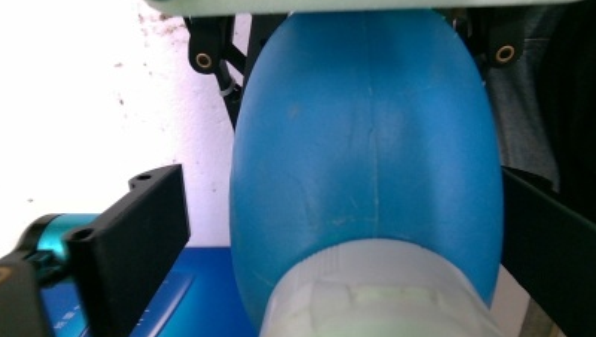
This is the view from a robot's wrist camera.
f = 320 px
Input: How much distance separates the camera from point (155, 185)?
Output: around 8.6 centimeters
Input: Is the camera more than 13 centimeters away from point (178, 331)? (Y/N)
Output: Y
Input: How far is point (139, 330) from me, looking through this camera?
Output: around 23.2 centimeters
